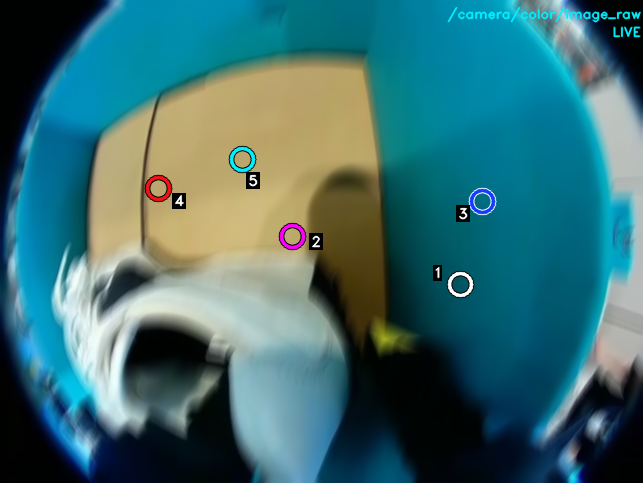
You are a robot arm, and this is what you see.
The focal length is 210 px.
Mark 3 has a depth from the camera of 5 centimetres.
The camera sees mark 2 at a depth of 14 centimetres.
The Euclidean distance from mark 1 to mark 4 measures 22 centimetres.
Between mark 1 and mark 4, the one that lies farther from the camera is mark 4.
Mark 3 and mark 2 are 12 centimetres apart.
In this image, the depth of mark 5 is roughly 13 centimetres.
